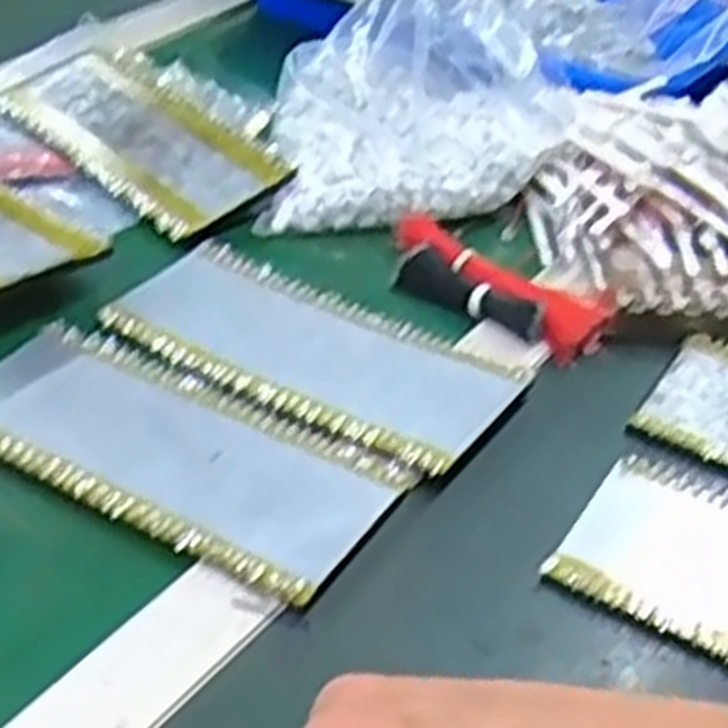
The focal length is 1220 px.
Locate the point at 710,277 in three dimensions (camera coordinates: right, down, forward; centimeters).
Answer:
(17.5, -4.4, 61.9)

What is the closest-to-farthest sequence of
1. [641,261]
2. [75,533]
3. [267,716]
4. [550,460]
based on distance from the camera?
[267,716], [75,533], [550,460], [641,261]

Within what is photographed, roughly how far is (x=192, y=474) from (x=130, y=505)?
0.106ft

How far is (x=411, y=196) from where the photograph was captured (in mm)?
681

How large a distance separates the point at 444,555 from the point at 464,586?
0.058 feet

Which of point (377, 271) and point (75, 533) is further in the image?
point (377, 271)

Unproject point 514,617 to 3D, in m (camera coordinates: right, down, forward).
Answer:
(0.058, 0.098, 0.471)

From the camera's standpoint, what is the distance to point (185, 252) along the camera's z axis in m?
0.653

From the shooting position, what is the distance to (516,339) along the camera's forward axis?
60.2 centimetres

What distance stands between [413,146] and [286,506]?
11.18 inches

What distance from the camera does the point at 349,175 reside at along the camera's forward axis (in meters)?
0.679

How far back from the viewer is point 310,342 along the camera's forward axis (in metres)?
0.594

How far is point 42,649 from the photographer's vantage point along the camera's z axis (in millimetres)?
443

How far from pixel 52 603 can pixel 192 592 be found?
52 millimetres

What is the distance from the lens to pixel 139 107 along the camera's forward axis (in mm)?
743

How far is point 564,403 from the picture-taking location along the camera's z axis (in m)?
0.574

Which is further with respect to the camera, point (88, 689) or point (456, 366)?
point (456, 366)

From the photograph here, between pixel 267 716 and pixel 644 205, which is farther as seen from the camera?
pixel 644 205

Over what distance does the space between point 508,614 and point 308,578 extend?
0.259 ft

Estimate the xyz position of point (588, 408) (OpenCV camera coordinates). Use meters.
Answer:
(0.104, 0.021, 0.568)

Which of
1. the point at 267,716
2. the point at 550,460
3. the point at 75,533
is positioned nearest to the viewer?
the point at 267,716

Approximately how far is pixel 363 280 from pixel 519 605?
23.2cm

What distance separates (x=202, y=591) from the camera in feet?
1.533
